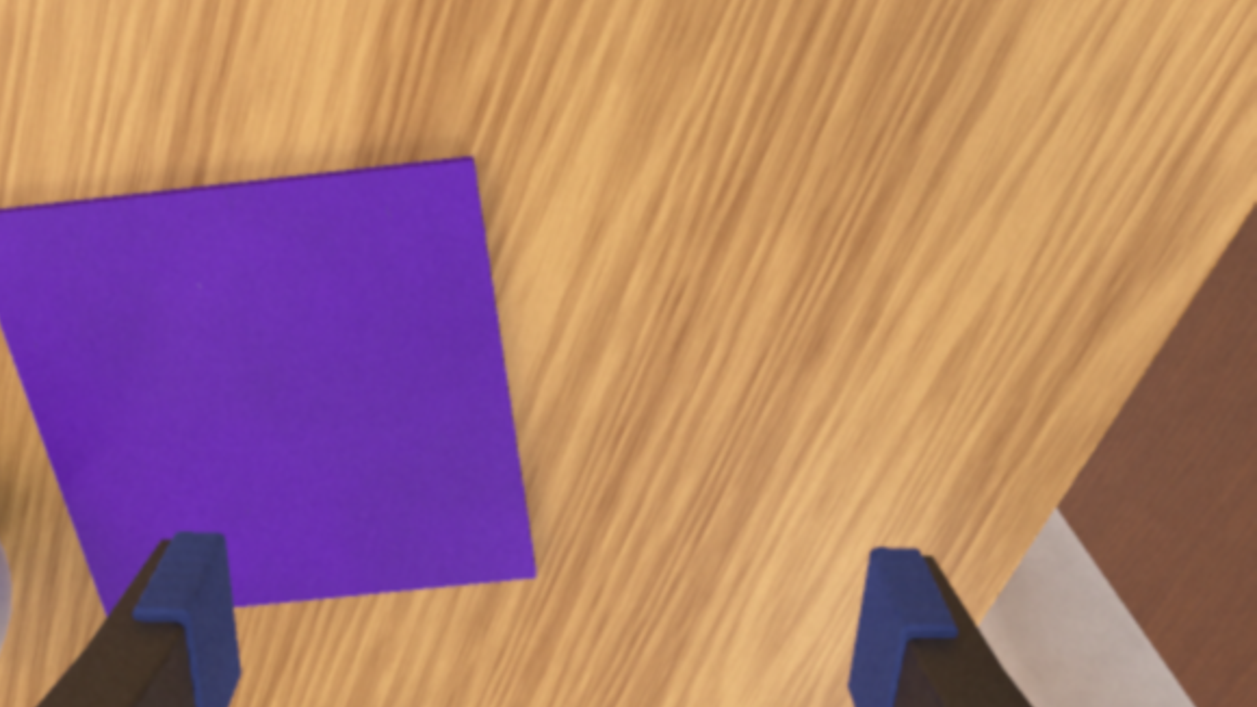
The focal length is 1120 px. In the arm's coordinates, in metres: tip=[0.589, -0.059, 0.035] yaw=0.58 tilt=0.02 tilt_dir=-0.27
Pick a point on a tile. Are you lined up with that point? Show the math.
Tile: at (271, 378)
Where the gripper would land: (547, 343)
Error right in the picture ≈ -0.057 m
Error up in the picture ≈ -0.007 m
Picture right, in the arm's axes = (cos(yaw), sin(yaw)) = (cos(0.58), sin(0.58)) = (0.836, 0.548)
Picture up, in the arm's axes = (-sin(yaw), cos(yaw)) = (-0.548, 0.836)
Move = error right × picture right + error up × picture up = -0.057 × (0.836, 0.548) + (-0.007) × (-0.548, 0.836) = (-0.044, -0.037) m
Goal = tip + move = (0.589, -0.059) + (-0.044, -0.037) = (0.545, -0.096) m
Length of the move = √((-0.044)² + (-0.037)²) = 0.057 m
Lined up (within 0.02 m)? 0.057 ≥ 0.02, so no
